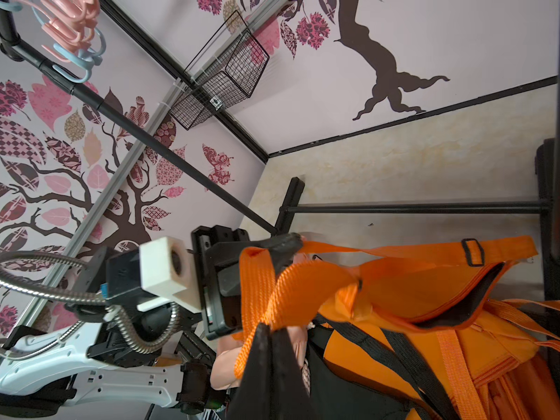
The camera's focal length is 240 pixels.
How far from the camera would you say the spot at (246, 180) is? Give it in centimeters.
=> 104.0 cm.
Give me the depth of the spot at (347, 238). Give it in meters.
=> 0.595 m.
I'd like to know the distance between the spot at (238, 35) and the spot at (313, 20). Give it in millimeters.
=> 211 mm.
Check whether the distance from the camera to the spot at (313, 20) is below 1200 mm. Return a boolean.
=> True
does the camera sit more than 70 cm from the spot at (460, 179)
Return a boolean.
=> False
